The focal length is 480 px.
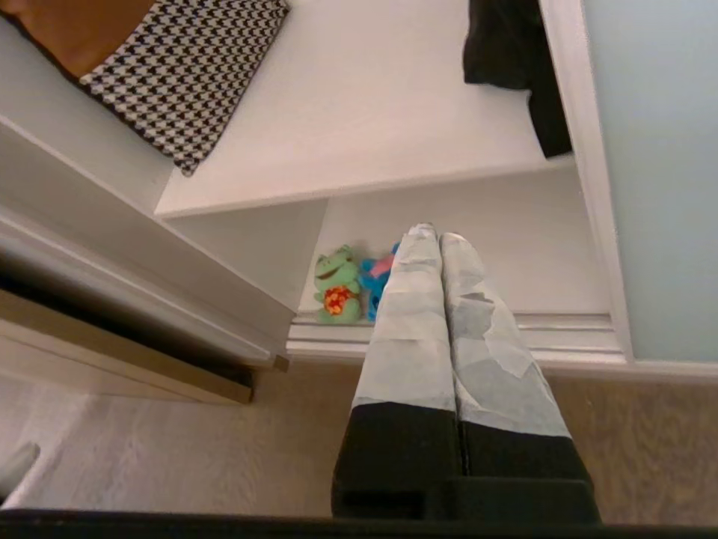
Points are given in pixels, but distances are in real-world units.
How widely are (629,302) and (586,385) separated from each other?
0.346 metres

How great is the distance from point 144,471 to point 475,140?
126.9 cm

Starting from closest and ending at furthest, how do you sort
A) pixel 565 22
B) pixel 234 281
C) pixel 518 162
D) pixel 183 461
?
pixel 565 22
pixel 518 162
pixel 234 281
pixel 183 461

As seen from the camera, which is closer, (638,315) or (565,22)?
(565,22)

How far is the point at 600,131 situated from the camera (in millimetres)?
372

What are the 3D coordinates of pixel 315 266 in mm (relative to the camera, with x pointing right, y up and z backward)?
(-103, 8, -1188)

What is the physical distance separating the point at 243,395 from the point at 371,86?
84.9cm

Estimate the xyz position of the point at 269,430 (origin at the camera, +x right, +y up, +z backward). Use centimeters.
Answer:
(-22.3, -40.3, -122.2)

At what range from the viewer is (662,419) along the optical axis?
0.845 meters

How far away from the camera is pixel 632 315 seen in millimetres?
665

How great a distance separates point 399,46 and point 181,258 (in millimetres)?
575

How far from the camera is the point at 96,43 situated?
2.407 ft

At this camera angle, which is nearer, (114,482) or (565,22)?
(565,22)

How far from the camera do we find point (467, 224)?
111.7cm

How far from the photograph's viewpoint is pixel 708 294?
1.874ft

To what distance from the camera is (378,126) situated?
729 millimetres

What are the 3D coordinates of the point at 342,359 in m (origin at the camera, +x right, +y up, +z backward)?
(-0.038, -0.222, -1.191)

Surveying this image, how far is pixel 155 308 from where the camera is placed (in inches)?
40.05

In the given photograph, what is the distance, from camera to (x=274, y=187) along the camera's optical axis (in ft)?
2.555

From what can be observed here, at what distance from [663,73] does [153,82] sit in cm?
74.1

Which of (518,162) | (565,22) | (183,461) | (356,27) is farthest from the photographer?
(183,461)

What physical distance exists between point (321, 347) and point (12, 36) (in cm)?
80.7
